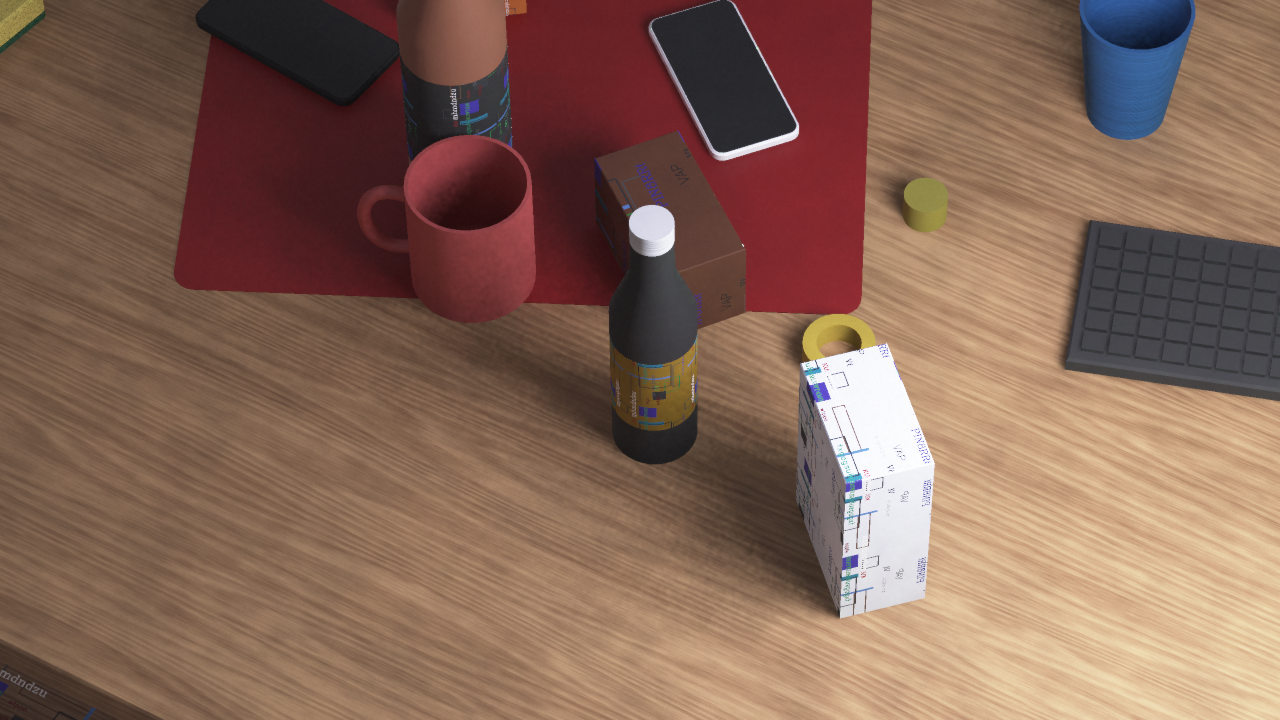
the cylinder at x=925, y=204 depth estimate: 10.2 feet
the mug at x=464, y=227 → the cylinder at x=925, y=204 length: 1.1 feet
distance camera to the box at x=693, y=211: 10.0 feet
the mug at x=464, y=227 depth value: 10.3 feet
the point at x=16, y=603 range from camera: 9.7 feet
